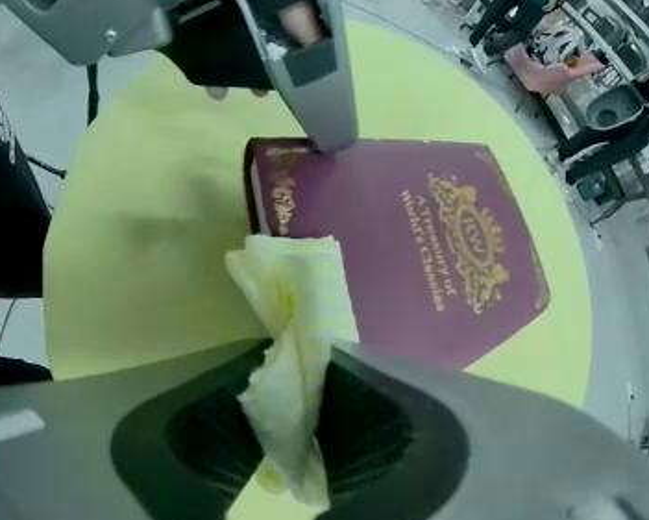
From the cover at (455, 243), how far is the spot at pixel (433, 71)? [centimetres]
29.0 centimetres

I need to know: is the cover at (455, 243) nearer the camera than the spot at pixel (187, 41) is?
no

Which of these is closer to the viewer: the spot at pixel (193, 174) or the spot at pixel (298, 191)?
the spot at pixel (298, 191)

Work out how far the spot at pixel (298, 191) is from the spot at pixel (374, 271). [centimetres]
5.9 centimetres

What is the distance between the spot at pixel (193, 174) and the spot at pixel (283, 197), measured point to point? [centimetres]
8.6 centimetres

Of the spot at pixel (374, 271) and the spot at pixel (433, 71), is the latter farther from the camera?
yes

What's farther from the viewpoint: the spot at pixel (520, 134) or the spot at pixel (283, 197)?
the spot at pixel (520, 134)

